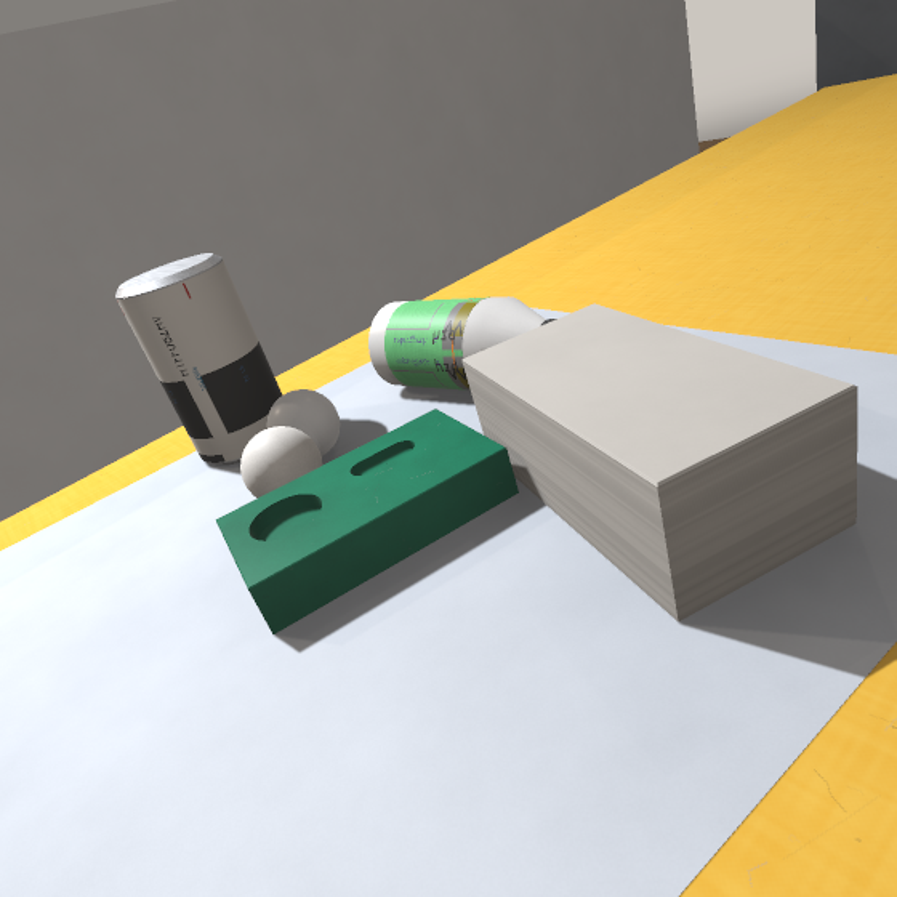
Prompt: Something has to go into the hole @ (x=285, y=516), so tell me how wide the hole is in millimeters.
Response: 35 millimeters

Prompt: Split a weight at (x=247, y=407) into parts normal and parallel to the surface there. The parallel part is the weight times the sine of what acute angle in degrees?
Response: 90°

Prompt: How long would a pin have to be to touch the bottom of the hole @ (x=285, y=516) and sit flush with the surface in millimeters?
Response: 8 millimeters

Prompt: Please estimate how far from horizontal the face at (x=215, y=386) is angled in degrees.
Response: 90°

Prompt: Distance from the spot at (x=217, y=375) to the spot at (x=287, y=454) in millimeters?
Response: 97 millimeters

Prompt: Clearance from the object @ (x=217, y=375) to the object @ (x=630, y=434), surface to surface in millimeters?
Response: 158 millimeters

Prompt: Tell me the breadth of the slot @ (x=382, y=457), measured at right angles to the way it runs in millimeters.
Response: 15 millimeters

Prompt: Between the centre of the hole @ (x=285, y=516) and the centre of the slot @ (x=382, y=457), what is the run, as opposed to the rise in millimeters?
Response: 54 millimeters

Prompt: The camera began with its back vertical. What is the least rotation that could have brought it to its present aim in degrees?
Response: 28°

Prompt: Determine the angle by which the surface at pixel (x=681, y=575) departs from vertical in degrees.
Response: 0°

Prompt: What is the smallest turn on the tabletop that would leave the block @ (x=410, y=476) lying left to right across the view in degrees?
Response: 29°

